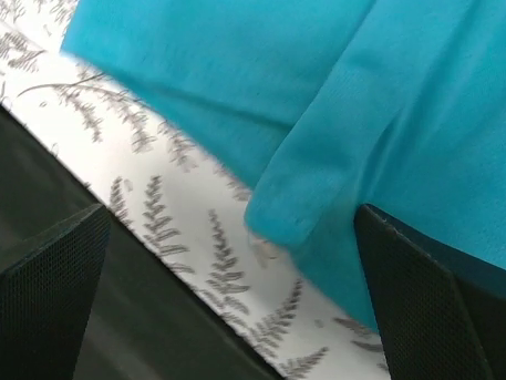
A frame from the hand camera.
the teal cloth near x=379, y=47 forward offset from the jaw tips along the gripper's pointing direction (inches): 1
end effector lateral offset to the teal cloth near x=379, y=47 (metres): right 0.04
